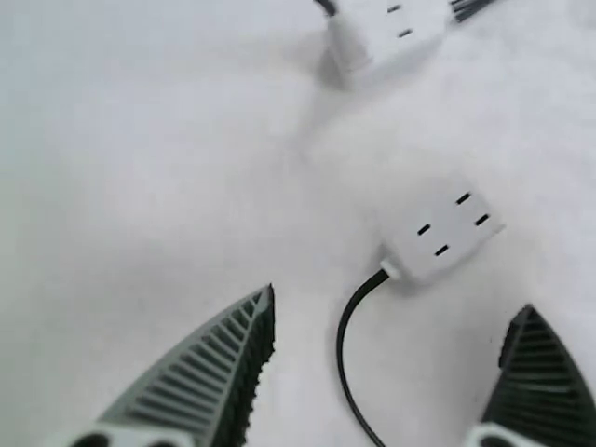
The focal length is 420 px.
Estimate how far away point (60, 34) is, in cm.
22.7
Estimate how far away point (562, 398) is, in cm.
8.2
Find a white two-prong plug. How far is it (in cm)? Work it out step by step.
Position in the image: (375, 34)
Edge pixels: (330, 43), (431, 43)
Apparent size = 431 − 330 = 101 px
Physical size ≈ 4.9 cm
Distance from the camera = focal length × physical size / apparent size = 420 × 4.9 / 101 = 20.4 cm
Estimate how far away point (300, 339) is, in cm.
21.5
